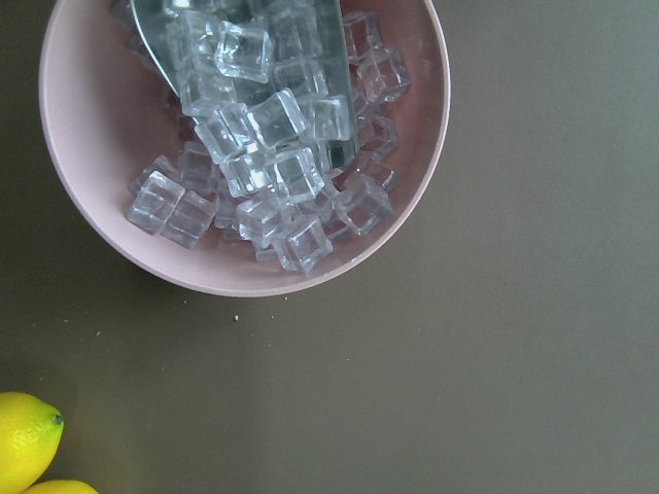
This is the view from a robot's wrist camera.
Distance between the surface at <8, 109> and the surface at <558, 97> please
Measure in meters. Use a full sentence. The real-world distance between the surface at <8, 109> and the surface at <558, 97> is approximately 0.376 meters.
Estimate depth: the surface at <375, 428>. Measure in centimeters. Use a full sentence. From where the picture was taken, the surface at <375, 428> is about 34.0 centimeters away.
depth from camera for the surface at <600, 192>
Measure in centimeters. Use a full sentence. Along the camera's viewing axis, the surface at <600, 192> is 32.8 centimeters out.
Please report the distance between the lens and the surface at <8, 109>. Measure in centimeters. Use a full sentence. The surface at <8, 109> lies at roughly 32.6 centimeters from the camera.
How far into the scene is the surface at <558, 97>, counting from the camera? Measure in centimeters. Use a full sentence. The surface at <558, 97> lies at roughly 32.3 centimeters from the camera.
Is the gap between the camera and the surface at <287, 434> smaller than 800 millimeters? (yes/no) yes
